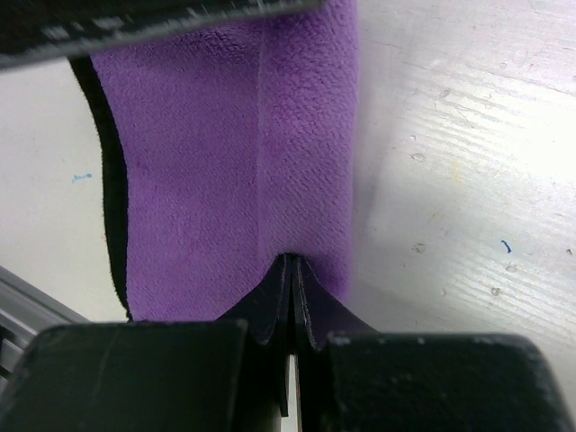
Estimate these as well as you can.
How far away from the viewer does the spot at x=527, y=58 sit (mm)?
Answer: 121 mm
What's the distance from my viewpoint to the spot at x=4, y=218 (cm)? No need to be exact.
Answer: 23 cm
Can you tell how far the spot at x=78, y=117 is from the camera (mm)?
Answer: 195 mm
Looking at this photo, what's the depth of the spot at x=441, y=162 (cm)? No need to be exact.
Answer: 13 cm
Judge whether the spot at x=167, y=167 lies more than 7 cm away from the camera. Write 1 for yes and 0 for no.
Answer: 1
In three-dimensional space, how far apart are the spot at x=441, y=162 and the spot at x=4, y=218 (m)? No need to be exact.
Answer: 0.26 m
